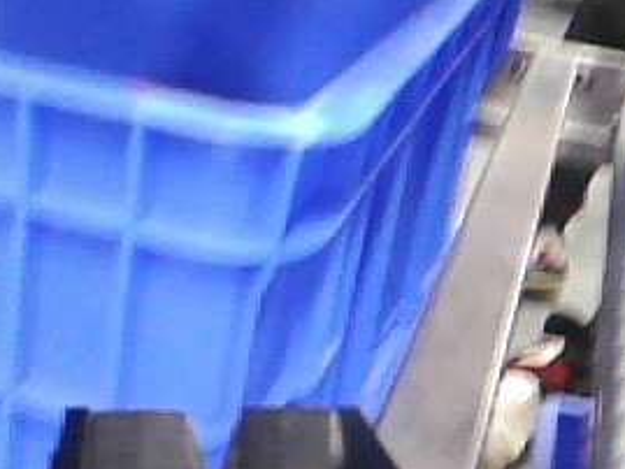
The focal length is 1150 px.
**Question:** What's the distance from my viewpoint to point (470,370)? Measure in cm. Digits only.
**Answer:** 49.2

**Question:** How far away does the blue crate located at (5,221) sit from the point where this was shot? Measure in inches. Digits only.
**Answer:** 9.8

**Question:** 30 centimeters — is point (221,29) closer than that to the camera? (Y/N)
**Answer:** N.

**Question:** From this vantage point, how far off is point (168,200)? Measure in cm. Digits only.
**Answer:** 23.8

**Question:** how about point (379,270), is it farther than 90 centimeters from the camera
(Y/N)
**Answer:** N.

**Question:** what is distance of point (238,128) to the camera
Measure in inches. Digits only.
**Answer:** 8.9

